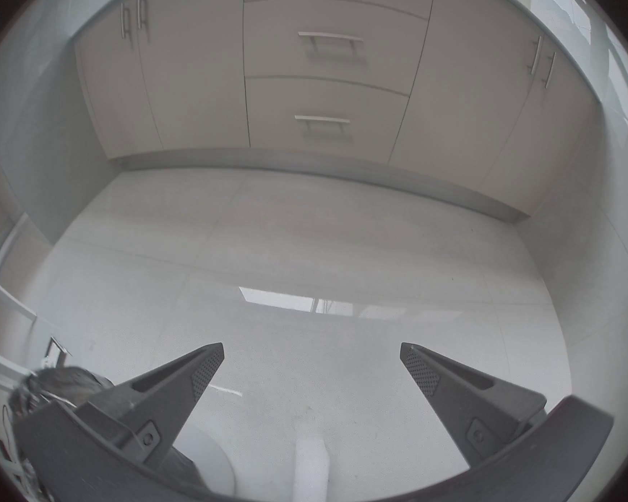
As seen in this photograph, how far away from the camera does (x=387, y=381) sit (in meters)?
0.280

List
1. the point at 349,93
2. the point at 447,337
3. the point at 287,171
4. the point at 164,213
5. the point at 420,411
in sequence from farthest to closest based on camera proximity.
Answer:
the point at 287,171 → the point at 164,213 → the point at 349,93 → the point at 447,337 → the point at 420,411

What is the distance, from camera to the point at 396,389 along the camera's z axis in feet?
0.890

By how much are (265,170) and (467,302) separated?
30.72 inches

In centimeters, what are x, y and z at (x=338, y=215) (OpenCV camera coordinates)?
(7.2, -10.4, 54.2)

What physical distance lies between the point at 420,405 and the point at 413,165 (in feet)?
2.090

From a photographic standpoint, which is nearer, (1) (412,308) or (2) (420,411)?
(2) (420,411)

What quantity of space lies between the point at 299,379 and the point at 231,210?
464mm

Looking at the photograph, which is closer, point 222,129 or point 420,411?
point 420,411

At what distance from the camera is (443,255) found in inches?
19.28

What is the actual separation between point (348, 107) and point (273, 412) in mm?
695

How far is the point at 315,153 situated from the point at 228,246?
0.400 m

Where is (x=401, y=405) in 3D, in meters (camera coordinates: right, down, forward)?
(0.158, 0.272, 0.253)

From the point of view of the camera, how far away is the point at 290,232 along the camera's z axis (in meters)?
0.480

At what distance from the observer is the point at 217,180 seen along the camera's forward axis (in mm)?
609

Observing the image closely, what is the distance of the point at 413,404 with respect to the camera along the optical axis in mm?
253

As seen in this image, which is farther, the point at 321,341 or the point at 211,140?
the point at 211,140

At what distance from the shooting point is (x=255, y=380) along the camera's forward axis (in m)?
0.265

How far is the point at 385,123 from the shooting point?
451mm

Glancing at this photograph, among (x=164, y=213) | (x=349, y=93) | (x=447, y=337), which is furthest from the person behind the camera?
(x=164, y=213)

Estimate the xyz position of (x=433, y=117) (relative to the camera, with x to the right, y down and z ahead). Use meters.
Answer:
(0.339, -0.375, 0.405)

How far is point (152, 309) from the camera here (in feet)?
1.007

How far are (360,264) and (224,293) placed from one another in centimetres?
31.0
